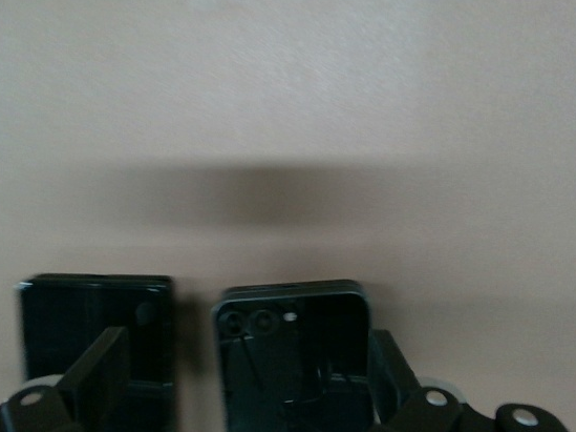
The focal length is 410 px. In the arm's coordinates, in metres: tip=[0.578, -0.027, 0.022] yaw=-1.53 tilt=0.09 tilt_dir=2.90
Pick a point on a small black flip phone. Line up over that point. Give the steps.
Small black flip phone: at (293, 352)
Going straight down, the gripper lands at: (252, 317)
Error right in the picture ≈ 0.018 m
Error up in the picture ≈ -0.017 m
Picture right, in the arm's axes = (cos(yaw), sin(yaw)) = (cos(-1.53), sin(-1.53)) = (0.041, -0.999)
Picture up, in the arm's axes = (-sin(yaw), cos(yaw)) = (0.999, 0.041)
Move = error right × picture right + error up × picture up = 0.018 × (0.041, -0.999) + (-0.017) × (0.999, 0.041) = (-0.016, -0.019) m
New position = tip + move = (0.578, -0.027) + (-0.016, -0.019) = (0.562, -0.046) m
Distance to move = √((-0.016)² + (-0.019)²) = 0.025 m
Already lined up (within 0.02 m)? 0.025 ≥ 0.02, so no
